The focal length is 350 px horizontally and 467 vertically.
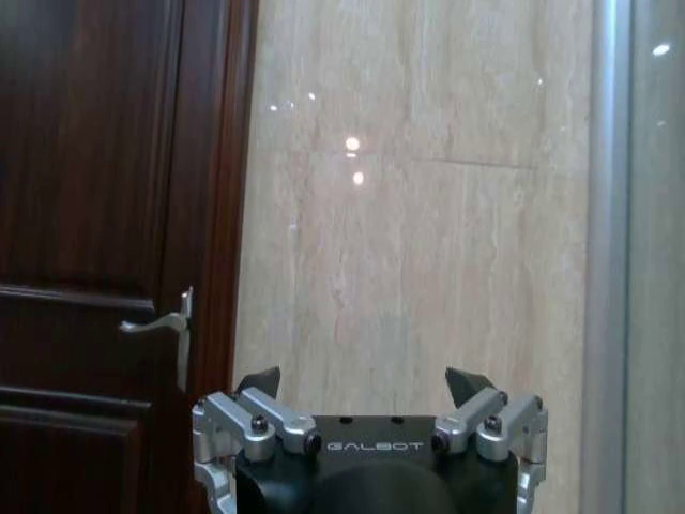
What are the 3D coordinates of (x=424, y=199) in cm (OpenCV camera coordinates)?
(11.3, -6.6, 49.7)

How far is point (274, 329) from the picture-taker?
19.85 inches

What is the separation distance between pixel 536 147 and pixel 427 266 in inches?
7.79

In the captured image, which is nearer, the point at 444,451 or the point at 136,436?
the point at 444,451

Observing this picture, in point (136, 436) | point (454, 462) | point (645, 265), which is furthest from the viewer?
point (136, 436)

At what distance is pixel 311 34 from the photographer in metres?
0.524

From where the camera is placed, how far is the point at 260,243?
512mm

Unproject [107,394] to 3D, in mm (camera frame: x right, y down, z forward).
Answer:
(-420, 177, 615)

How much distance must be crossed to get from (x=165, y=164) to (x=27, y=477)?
0.480 metres

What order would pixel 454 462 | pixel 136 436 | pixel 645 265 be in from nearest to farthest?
1. pixel 454 462
2. pixel 645 265
3. pixel 136 436

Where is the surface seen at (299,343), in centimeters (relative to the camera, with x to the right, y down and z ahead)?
(-6.6, 8.7, 50.0)

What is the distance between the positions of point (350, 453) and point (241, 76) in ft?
1.597

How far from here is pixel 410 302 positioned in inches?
19.32

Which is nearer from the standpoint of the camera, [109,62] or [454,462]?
[454,462]

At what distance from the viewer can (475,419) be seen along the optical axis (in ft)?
0.449

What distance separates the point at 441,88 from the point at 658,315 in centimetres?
35.1

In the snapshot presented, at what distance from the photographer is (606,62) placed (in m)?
0.472

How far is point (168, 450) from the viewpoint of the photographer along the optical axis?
1.974 ft

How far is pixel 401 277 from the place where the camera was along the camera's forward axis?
19.43 inches

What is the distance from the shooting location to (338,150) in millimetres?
511

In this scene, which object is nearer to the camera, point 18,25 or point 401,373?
point 401,373

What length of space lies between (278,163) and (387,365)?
0.270 m

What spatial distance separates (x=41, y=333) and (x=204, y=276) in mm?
379
